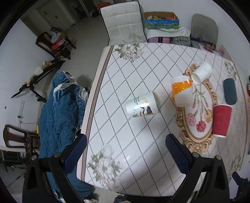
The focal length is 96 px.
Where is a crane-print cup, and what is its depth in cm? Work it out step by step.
Position in the image: (141, 107)
Endpoints: (126, 109), (156, 101)
Size in the image = sqrt((156 - 126)^2 + (109 - 101)^2) = 31 px
True size ≈ 10.2 cm
Depth = focal length * true size / size in the image = 96 * 10.2 / 31 = 31.6 cm
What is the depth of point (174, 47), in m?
0.411
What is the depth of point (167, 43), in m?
0.786
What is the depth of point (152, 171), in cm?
29.0
